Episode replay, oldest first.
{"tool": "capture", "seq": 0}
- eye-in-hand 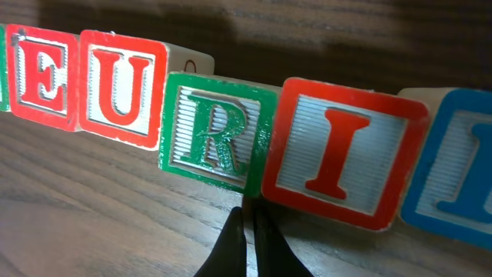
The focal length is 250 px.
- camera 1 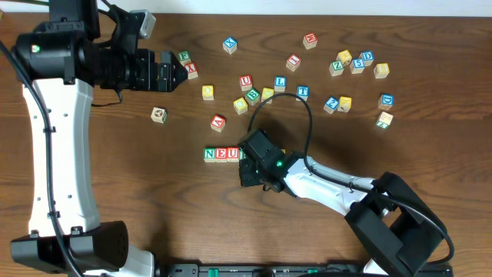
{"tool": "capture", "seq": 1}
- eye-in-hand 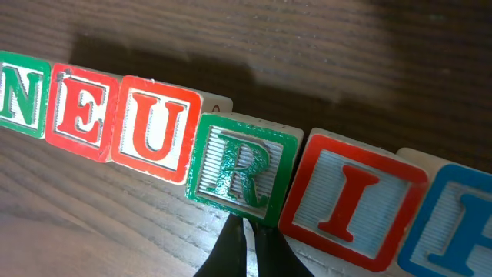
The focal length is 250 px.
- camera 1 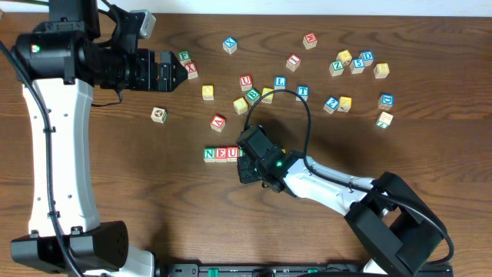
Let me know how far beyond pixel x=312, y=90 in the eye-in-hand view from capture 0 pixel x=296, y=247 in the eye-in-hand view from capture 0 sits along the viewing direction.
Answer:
roughly 4cm
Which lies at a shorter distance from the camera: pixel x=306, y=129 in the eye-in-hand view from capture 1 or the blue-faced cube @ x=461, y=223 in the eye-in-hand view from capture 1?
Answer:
the blue-faced cube @ x=461, y=223 in the eye-in-hand view from capture 1
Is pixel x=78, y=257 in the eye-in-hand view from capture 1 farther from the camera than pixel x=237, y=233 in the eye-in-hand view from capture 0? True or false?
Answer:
true
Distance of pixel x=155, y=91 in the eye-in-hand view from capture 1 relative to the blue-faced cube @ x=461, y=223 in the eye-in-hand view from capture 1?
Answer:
roughly 9cm
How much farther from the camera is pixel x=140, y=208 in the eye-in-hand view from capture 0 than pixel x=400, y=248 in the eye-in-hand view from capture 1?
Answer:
5cm
